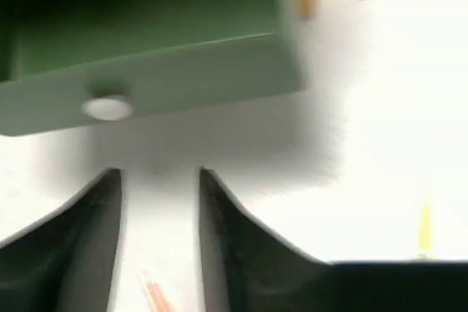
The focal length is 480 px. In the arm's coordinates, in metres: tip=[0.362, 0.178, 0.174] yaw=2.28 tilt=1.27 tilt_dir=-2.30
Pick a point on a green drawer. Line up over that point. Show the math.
Green drawer: pixel (156, 90)
Spot straight below the gripper: (272, 240)
Error right in the image ≈ -0.028 m
Error up in the image ≈ 0.060 m
Image right, in the arm's axes = (cos(yaw), sin(yaw)) = (cos(2.28), sin(2.28)) = (-0.651, 0.759)
Image up, in the arm's axes = (-sin(yaw), cos(yaw)) = (-0.759, -0.651)
Move = error right × image right + error up × image up = -0.028 × (-0.651, 0.759) + 0.060 × (-0.759, -0.651) = (-0.027, -0.060) m
Target = tip + move = (0.362, 0.178) + (-0.027, -0.060) = (0.335, 0.118) m
Length of the move = √((-0.027)² + (-0.060)²) = 0.066 m
Already lined up (within 0.02 m)? 0.066 ≥ 0.02, so no
